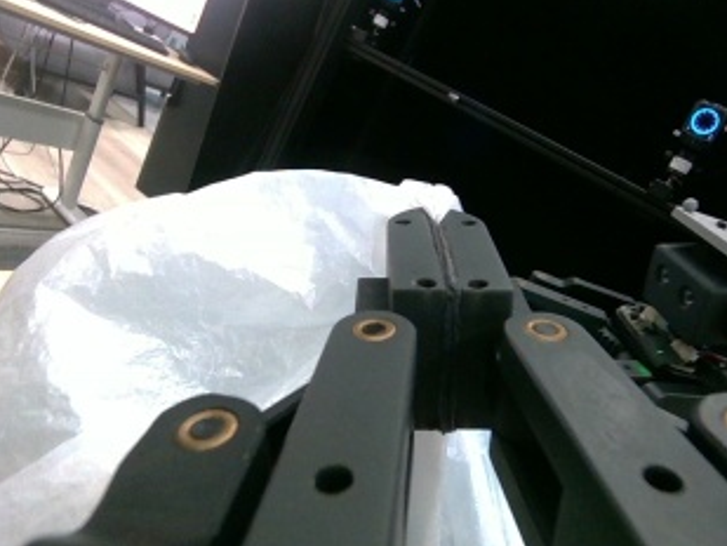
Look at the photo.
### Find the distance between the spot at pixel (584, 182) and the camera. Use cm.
117.0 cm

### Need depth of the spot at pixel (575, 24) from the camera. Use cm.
121.2 cm

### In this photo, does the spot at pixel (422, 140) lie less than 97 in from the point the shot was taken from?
yes

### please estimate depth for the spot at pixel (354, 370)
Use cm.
6.6 cm

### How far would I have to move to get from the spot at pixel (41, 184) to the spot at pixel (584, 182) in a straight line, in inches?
80.9 in

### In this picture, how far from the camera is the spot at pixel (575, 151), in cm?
122.2 cm

